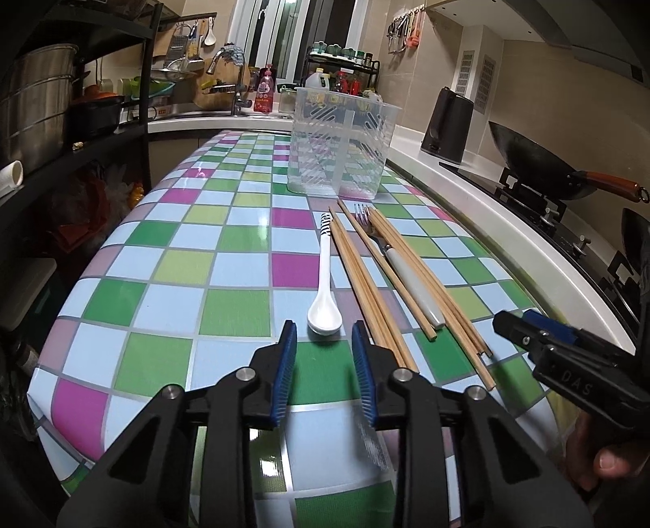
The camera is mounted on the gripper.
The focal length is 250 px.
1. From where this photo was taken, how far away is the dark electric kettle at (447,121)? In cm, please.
63.3 cm.
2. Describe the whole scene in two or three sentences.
A kitchen is seen from above a surface covered in green, purple, white and pale blue squares, with a white spoon, a fork and several wooden chopsticks lying on it. A clear plastic basket stands further back, with a sink behind it and a stove holding a dark pan on the right. Black gripper jaws with blue pads reach in from the bottom.
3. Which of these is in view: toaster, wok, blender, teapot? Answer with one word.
Wok
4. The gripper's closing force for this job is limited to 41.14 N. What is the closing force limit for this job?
41.14 N
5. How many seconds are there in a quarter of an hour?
900 seconds
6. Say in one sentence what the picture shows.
A black gripper with blue pads is held over a colourful checked surface in a kitchen, where a spoon, a fork and chopsticks lie in front of a clear plastic basket.
